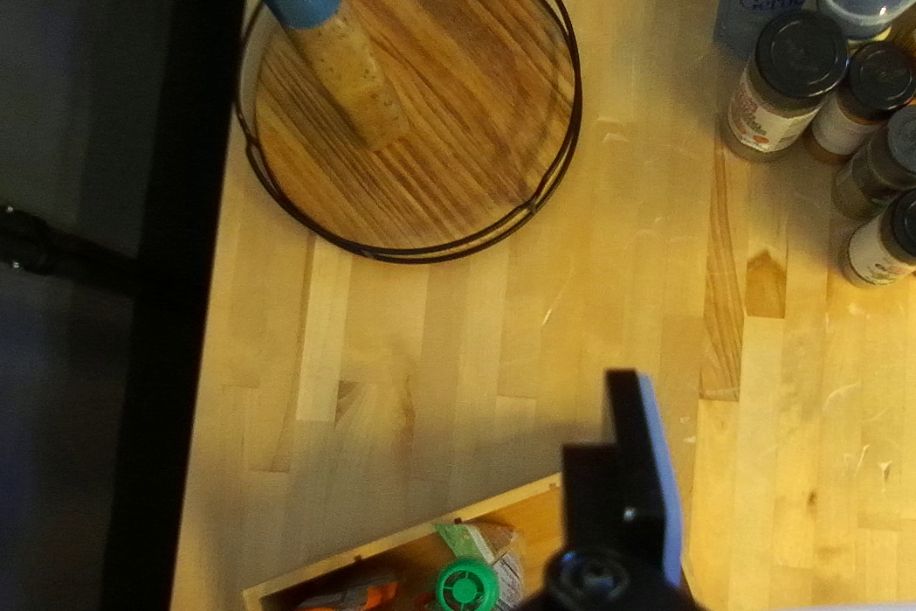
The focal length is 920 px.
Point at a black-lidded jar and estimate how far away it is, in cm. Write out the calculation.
Position in the image: (907, 151)
Edges: (869, 136), (913, 186)
Size in the image = sqrt((913 - 869)^2 + (186 - 136)^2) = 67 px
Real size: about 4.0 cm
Distance = focal length * real size / size in the image = 920 * 4.0 / 67 = 54.9 cm
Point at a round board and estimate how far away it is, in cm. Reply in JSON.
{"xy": [418, 201], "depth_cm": 64.0}
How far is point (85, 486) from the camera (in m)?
0.794
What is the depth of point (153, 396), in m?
0.873
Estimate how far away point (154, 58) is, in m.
0.881
